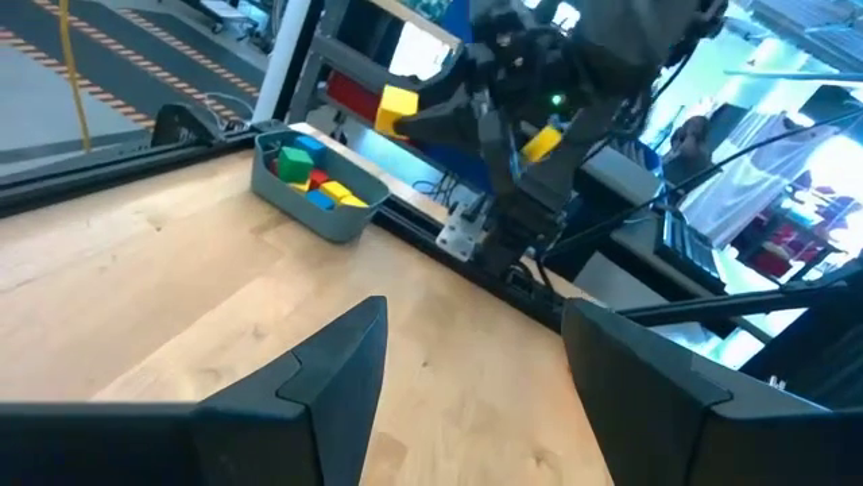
Does the green cube @ (294, 164) have a width larger than 8 cm? Format: JSON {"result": false}
On screen, must the yellow block @ (399, 100) move down or up to reach the yellow cube @ (333, 189)? Format: JSON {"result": "down"}
